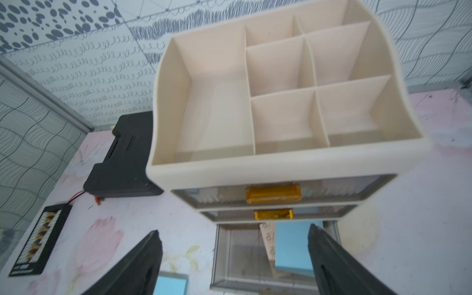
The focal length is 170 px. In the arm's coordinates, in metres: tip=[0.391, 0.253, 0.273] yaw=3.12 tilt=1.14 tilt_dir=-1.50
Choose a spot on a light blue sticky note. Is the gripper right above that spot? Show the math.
Light blue sticky note: at (292, 254)
Spot straight below the gripper: (263, 268)
Gap right in the picture ≈ 0.050 m
Gap up in the picture ≈ 0.016 m
Picture right, in the arm's axes = (cos(yaw), sin(yaw)) = (cos(3.12), sin(3.12)) = (-1.000, 0.022)
Picture up, in the arm's axes = (-sin(yaw), cos(yaw)) = (-0.022, -1.000)
Move = gap right · picture right + gap up · picture up = 0.050 · (-1.000, 0.022) + 0.016 · (-0.022, -1.000) = (-0.050, -0.015) m
New position = tip + move = (0.391, 0.253) + (-0.050, -0.015) = (0.341, 0.238) m
Distance to move = √((-0.050)² + (-0.015)²) = 0.052 m
Lined up (within 0.02 m)? 0.052 ≥ 0.02, so no
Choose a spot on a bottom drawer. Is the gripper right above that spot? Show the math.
Bottom drawer: at (243, 269)
Spot straight below the gripper: (263, 268)
Gap right in the picture ≈ -0.037 m
Gap up in the picture ≈ -0.001 m
Picture right, in the arm's axes = (cos(yaw), sin(yaw)) = (cos(3.12), sin(3.12)) = (-1.000, 0.022)
Picture up, in the arm's axes = (-sin(yaw), cos(yaw)) = (-0.022, -1.000)
Move = gap right · picture right + gap up · picture up = -0.037 · (-1.000, 0.022) + (-0.001) · (-0.022, -1.000) = (0.037, 0.000) m
New position = tip + move = (0.391, 0.253) + (0.037, 0.000) = (0.428, 0.253) m
Distance to move = √(0.037² + 0.000²) = 0.037 m
Lined up (within 0.02 m)? 0.037 ≥ 0.02, so no
